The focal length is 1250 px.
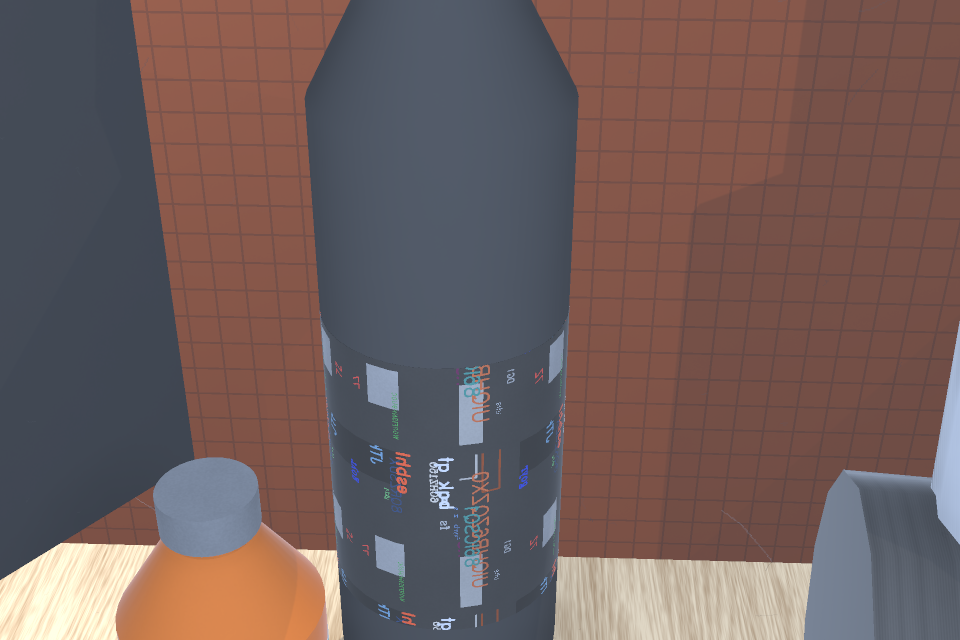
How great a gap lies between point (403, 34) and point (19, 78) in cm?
10.7

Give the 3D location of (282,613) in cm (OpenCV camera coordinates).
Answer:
(-5.8, 8.7, 37.0)

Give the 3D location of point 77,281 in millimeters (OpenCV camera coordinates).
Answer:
(-122, -12, 379)

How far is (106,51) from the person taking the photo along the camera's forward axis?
0.360 meters

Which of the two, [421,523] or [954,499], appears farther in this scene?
[421,523]

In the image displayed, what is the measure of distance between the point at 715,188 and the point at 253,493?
0.276 meters

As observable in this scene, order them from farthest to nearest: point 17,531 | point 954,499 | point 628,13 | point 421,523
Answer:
point 628,13 → point 421,523 → point 17,531 → point 954,499

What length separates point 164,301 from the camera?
1.343 feet

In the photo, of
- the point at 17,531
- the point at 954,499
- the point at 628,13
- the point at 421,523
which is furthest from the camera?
the point at 628,13

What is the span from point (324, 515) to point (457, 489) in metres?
0.239

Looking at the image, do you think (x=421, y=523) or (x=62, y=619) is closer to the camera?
(x=421, y=523)

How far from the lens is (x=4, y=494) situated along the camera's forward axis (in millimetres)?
383

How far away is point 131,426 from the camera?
1.363 feet

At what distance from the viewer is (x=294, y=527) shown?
65.9 cm

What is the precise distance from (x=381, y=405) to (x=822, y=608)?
15.9 centimetres

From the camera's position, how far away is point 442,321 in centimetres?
39.7

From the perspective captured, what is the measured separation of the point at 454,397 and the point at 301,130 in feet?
0.607

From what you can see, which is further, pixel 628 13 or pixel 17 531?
pixel 628 13

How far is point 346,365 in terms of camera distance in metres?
0.422

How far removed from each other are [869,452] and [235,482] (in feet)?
1.205

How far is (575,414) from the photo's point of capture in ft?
2.021

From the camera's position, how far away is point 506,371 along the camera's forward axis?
413 millimetres

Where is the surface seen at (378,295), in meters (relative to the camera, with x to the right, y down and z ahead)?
(-0.032, -0.008, 0.397)
